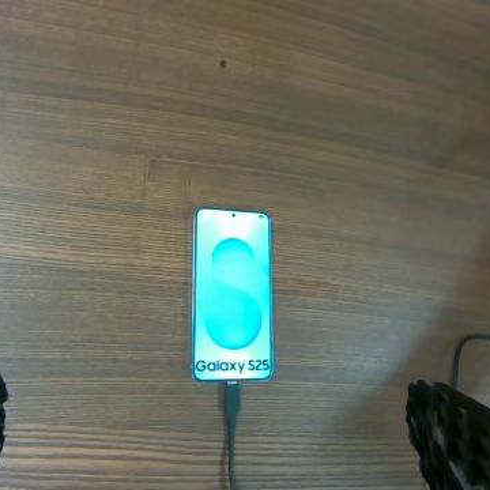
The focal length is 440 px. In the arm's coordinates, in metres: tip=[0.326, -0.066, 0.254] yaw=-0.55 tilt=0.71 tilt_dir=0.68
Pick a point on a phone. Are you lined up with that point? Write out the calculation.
Phone: at (233, 301)
Where the gripper would land if lowered straight down: (117, 354)
Offset right in the picture ~ 0.094 m
Offset up in the picture ~ 0.045 m
Picture right, in the arm's axes = (cos(yaw), sin(yaw)) = (cos(-0.55), sin(-0.55)) = (0.853, -0.523)
Picture up, in the arm's axes = (-sin(yaw), cos(yaw)) = (0.523, 0.853)
Move = offset right * picture right + offset up * picture up = 0.094 * (0.853, -0.523) + 0.045 * (0.523, 0.853) = (0.104, -0.011) m
Goal = tip + move = (0.326, -0.066) + (0.104, -0.011) = (0.430, -0.077) m
Length of the move = sqrt(0.104**2 + (-0.011)**2) = 0.105 m
Lined up (within 0.02 m)? 0.105 >= 0.02, so no
